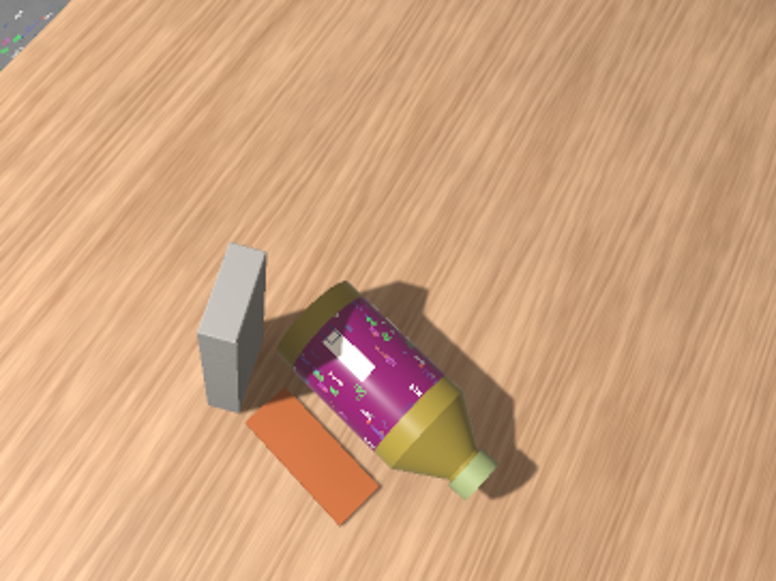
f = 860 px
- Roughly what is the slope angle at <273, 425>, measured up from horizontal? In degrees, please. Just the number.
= 0
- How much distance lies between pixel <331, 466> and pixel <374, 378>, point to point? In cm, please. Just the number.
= 7
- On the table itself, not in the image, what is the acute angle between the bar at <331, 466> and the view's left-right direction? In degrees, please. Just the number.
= 45
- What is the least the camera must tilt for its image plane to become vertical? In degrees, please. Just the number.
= 65
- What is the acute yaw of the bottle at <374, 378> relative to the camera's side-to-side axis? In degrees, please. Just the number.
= 43
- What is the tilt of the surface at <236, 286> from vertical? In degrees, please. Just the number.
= 90
